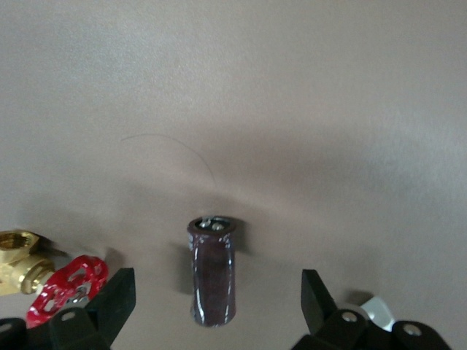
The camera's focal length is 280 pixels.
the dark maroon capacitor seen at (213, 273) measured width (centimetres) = 2.5
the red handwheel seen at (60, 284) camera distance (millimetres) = 155
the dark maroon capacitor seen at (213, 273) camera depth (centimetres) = 16.3
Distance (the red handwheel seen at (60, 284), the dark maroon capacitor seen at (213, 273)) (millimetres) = 85
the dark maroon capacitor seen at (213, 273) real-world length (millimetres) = 67
